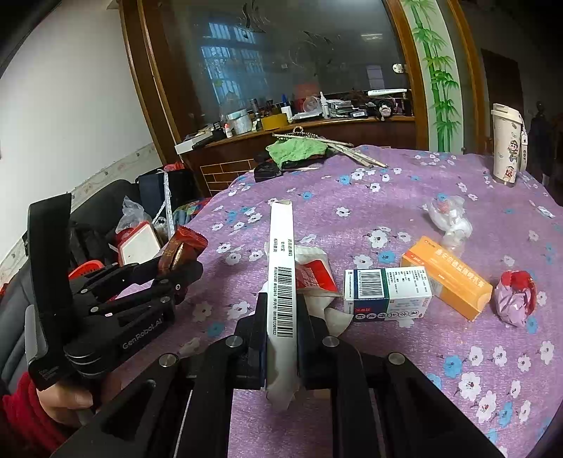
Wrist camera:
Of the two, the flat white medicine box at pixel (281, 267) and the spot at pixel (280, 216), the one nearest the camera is the flat white medicine box at pixel (281, 267).
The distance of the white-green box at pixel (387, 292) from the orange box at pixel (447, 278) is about 2.9 inches.
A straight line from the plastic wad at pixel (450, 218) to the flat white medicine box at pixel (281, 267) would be 9.1 inches long.
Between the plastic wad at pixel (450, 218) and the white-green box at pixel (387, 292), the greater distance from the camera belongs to the plastic wad.
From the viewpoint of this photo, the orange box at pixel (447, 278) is 6.1 inches away.
